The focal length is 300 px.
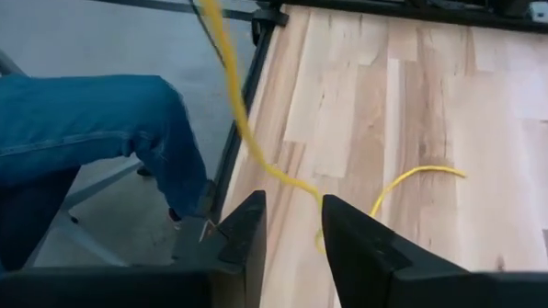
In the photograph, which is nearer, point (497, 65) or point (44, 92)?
point (497, 65)

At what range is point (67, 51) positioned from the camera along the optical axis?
151.5 cm

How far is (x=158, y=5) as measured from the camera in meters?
1.663

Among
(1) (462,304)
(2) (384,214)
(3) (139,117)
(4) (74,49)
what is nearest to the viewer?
(1) (462,304)

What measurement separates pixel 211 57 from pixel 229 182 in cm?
124.4

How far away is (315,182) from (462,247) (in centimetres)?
17.6

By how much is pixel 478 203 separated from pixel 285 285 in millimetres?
248

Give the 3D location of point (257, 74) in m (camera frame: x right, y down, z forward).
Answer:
(-0.025, -0.119, 0.450)

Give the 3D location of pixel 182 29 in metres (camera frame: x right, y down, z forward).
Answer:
(-0.488, -0.660, 1.569)

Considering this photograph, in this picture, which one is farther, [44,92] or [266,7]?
[44,92]

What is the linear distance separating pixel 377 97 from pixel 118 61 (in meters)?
1.458

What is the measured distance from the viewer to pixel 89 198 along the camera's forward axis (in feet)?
3.702

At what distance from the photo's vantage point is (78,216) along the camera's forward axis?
1.095 metres

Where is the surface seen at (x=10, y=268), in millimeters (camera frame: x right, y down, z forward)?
(-549, 240, 603)

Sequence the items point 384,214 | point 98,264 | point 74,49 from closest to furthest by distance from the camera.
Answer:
point 384,214
point 98,264
point 74,49

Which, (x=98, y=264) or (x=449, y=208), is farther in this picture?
(x=98, y=264)

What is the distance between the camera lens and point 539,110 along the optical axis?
0.415 meters

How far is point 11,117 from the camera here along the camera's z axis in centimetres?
54.6

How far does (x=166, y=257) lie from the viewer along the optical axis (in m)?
1.022

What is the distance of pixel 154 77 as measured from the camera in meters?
0.562

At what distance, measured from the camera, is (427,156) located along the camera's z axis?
38.5 centimetres

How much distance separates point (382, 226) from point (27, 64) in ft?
6.436

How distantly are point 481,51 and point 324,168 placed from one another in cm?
32.5
